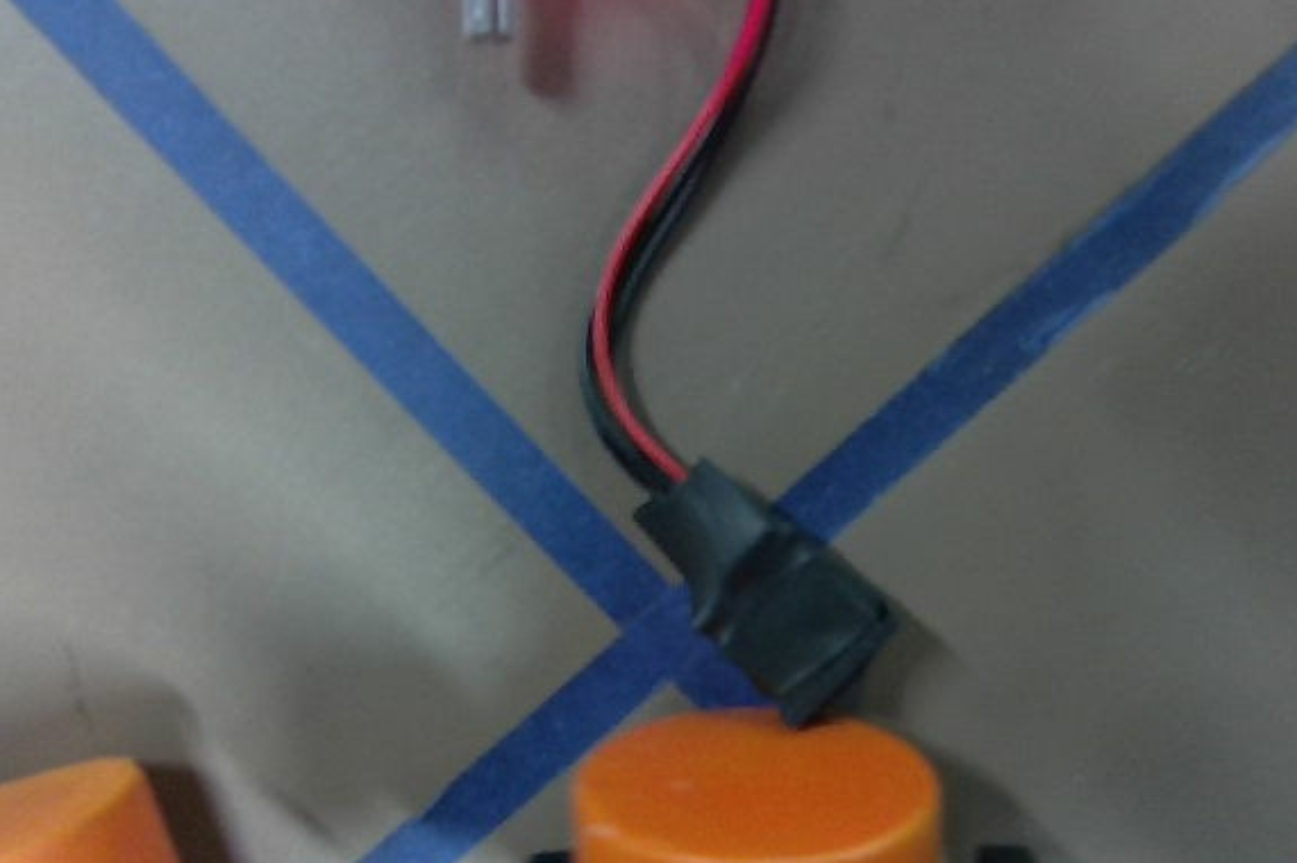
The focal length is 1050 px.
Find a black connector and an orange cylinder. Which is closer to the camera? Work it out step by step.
Black connector: pixel (791, 614), depth ≈ 14.1 cm
Orange cylinder: pixel (762, 857), depth ≈ 11.3 cm
Depths: 11.3 < 14.1
Closer: orange cylinder
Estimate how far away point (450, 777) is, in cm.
15.7
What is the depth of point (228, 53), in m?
0.139
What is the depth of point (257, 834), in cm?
15.8
